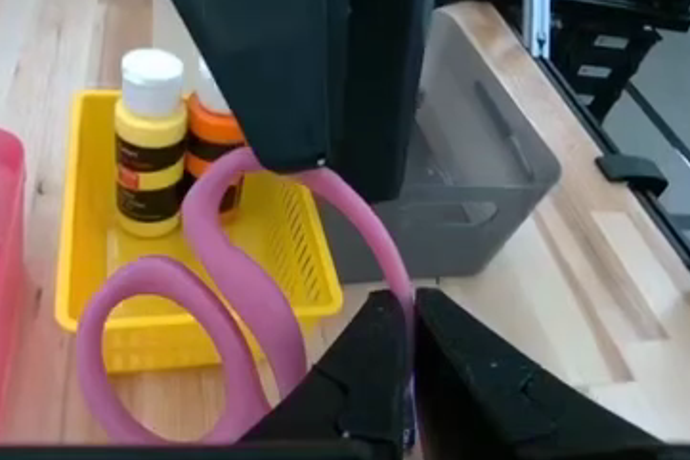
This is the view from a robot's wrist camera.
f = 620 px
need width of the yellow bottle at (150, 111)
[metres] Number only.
0.031
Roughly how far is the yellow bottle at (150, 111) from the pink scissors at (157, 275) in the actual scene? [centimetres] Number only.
17.0
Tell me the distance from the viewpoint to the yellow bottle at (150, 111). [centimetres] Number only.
28.5
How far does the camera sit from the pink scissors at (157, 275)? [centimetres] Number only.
13.4
